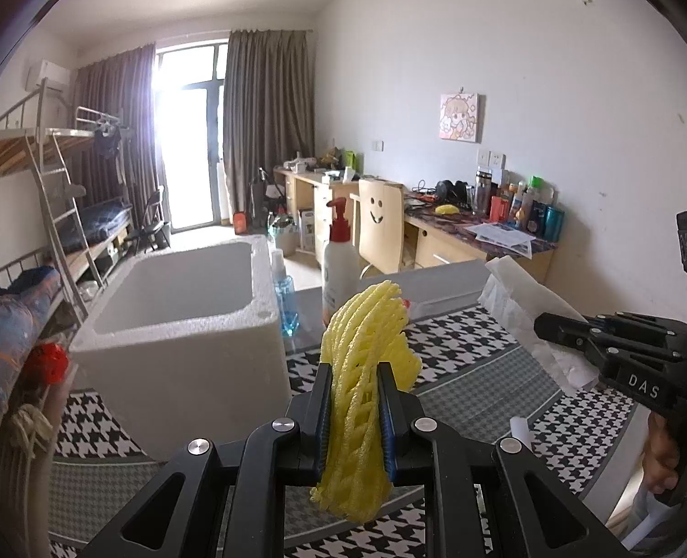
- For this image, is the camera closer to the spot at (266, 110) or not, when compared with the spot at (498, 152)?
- No.
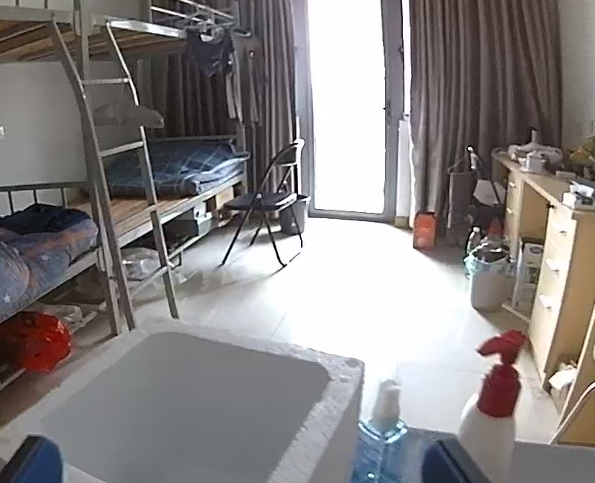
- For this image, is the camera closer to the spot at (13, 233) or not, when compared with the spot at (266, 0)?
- Yes.
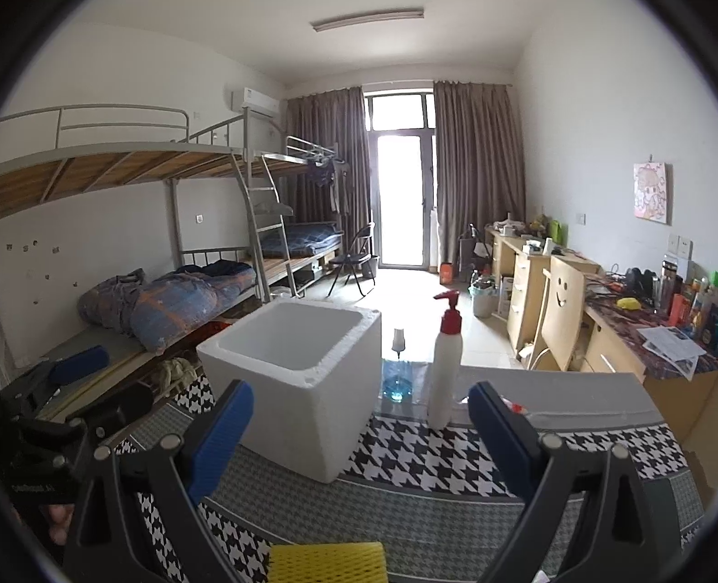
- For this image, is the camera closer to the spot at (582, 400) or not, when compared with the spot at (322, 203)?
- Yes.
